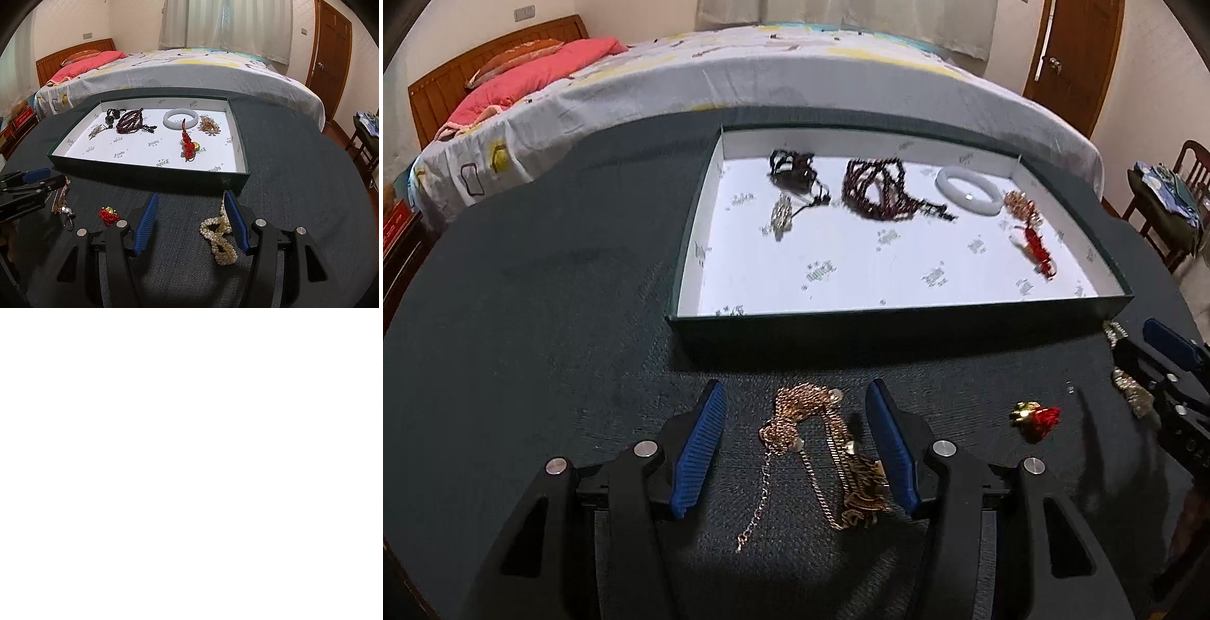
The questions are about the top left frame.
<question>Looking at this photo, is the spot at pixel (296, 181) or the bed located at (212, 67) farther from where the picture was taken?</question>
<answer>The bed located at (212, 67).</answer>
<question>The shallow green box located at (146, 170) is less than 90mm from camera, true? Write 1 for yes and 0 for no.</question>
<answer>0</answer>
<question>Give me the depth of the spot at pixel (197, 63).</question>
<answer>44.0cm.</answer>
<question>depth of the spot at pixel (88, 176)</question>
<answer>17.6cm.</answer>
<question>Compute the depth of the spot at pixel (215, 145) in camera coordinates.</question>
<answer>22.6cm.</answer>
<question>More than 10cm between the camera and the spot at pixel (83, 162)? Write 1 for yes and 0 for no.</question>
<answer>1</answer>
